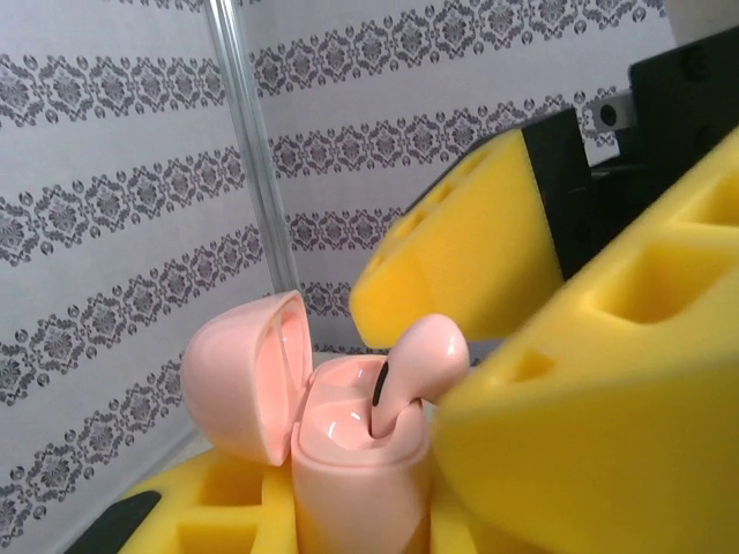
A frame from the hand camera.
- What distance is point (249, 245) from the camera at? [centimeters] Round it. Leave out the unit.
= 80
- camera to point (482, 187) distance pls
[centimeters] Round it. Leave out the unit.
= 11
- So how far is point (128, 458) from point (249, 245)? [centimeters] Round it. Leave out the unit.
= 38
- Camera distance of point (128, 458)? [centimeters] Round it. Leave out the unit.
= 59
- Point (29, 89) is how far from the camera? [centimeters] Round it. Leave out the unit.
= 48
